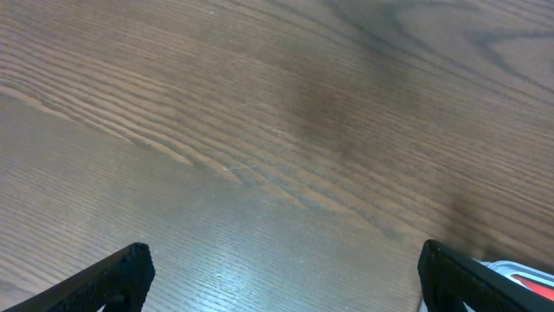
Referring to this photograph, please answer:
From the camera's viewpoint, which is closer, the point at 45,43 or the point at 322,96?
the point at 322,96

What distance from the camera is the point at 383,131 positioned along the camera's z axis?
31.1cm

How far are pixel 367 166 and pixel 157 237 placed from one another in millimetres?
242

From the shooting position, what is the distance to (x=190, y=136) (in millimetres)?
321

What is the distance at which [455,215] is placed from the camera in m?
0.296

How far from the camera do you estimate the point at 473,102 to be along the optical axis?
310 millimetres

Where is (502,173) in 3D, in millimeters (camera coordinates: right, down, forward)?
(240, 19, 299)

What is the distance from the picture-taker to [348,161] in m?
0.308

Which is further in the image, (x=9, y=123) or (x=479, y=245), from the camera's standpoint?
(x=9, y=123)

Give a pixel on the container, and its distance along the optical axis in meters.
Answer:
(519, 272), 0.277 meters

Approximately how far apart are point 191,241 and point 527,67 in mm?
420

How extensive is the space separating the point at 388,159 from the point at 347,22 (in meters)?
0.168

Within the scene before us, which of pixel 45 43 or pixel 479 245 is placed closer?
pixel 479 245

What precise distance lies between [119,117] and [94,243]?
14.5 centimetres

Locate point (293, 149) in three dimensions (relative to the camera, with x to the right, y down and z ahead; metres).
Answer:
(0.015, -0.008, 0.313)

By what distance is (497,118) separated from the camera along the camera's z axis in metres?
0.307

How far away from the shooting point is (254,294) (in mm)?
294

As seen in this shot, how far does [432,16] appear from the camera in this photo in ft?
1.067
